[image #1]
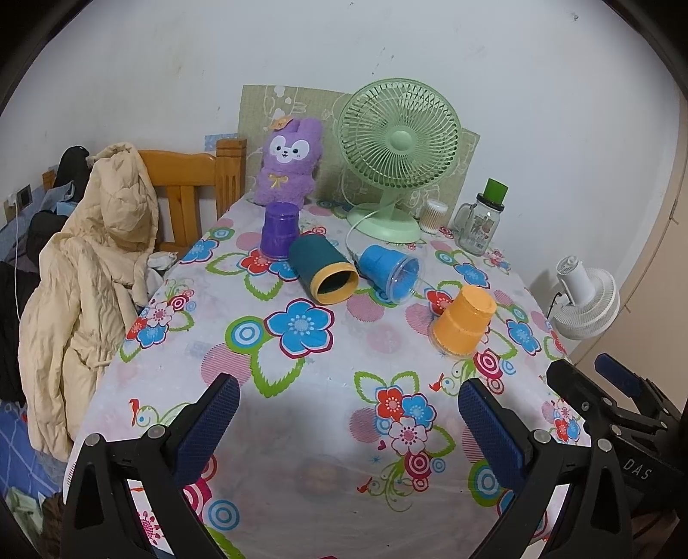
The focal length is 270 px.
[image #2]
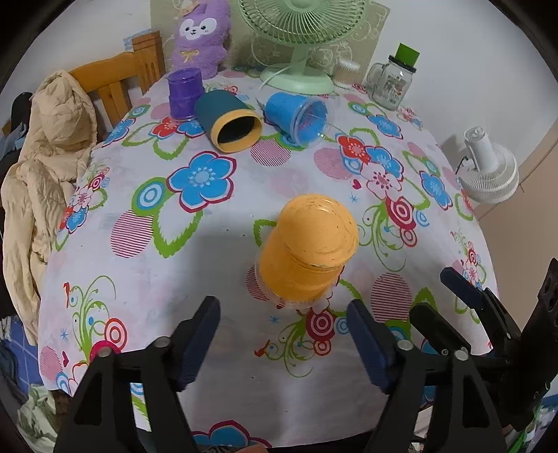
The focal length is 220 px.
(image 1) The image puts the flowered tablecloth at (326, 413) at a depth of 24.0 cm.
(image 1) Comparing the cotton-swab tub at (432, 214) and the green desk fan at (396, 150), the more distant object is the cotton-swab tub.
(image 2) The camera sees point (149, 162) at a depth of 23.7 cm.
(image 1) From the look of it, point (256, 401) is 23.4 cm from the camera.
